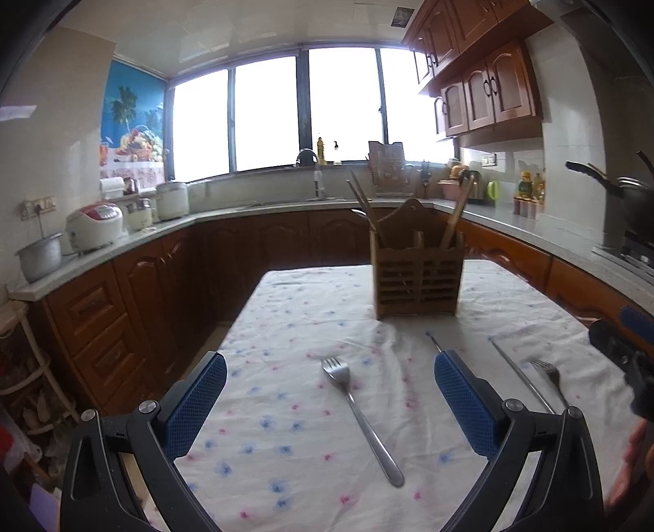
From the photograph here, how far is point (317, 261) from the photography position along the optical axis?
1.300 metres

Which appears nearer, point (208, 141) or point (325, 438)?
point (325, 438)

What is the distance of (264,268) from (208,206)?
640 millimetres

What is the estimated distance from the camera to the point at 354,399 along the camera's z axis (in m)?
0.206

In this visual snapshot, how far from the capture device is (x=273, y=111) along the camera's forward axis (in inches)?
62.62

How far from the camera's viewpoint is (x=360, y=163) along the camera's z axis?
60.72 inches

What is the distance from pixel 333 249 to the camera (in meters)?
1.270

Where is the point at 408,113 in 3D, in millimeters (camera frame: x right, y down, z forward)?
(552, -1083, 1457)

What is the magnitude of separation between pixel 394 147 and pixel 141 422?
5.631 feet

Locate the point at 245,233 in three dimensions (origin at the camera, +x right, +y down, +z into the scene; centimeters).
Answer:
(-42.9, -20.9, 130.1)

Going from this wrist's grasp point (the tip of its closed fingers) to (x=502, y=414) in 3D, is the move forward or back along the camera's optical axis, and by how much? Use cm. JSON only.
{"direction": "back", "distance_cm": 7.4}

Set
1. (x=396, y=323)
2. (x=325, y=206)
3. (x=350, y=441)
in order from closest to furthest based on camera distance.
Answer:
(x=350, y=441), (x=396, y=323), (x=325, y=206)

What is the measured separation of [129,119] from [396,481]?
1.884 metres

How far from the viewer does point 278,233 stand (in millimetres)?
1285

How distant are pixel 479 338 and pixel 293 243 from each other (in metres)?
1.117

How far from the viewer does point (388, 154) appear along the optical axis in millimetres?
1484

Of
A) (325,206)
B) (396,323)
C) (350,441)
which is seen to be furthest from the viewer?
(325,206)

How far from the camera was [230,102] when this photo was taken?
1.540 m

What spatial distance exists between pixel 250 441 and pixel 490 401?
171 mm

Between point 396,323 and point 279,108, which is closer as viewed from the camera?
point 396,323

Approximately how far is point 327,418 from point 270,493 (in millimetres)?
81

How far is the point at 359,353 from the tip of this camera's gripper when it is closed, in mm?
150

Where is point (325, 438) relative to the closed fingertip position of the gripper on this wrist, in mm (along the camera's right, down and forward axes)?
(-1, 88, 36)

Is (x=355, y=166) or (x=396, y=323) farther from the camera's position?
(x=355, y=166)

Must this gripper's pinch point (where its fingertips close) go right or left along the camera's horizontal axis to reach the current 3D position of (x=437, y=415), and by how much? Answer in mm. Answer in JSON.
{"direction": "right", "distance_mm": 88}

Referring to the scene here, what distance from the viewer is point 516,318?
0.269m

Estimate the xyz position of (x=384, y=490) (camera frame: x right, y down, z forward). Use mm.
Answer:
(36, 135, 117)
